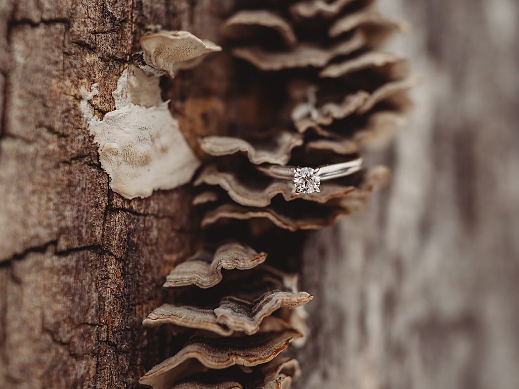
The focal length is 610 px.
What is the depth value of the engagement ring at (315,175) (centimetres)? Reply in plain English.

From the lens, the engagement ring at (315,175) is about 12.9 centimeters away.

